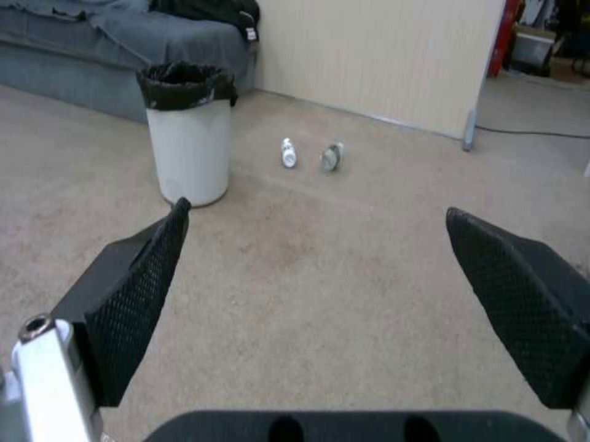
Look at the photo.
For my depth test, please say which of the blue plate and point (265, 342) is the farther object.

No blue plate in this image

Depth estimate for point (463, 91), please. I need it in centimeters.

144.6 cm

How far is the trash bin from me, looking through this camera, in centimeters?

77.5 cm

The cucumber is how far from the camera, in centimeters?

Not in view

